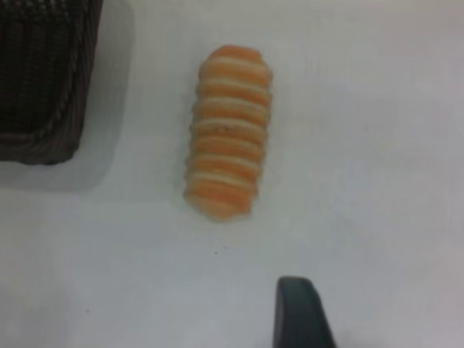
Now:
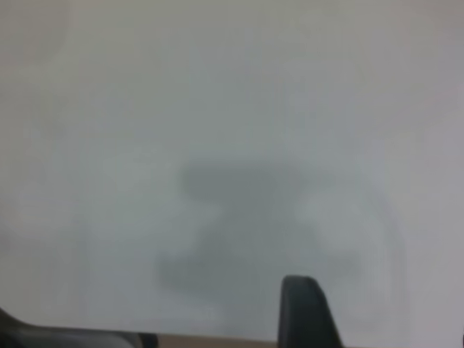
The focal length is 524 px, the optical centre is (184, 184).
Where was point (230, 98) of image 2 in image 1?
[335, 245]
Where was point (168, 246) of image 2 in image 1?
out of view
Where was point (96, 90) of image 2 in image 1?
[202, 229]
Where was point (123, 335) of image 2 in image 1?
out of view
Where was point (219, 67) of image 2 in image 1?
[325, 215]
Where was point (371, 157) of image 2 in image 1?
out of view
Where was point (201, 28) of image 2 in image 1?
[307, 177]
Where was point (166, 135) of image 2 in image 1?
[268, 278]
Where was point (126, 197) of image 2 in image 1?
[224, 340]
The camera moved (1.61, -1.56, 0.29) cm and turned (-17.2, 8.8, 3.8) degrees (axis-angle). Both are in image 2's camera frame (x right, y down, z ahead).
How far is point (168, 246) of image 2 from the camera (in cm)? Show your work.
Same point in image 1: out of view, so can't triangulate
Depth ≈ 42.1 cm
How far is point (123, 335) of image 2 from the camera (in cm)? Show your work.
Same point in image 1: out of view, so can't triangulate
Depth ≈ 43.3 cm
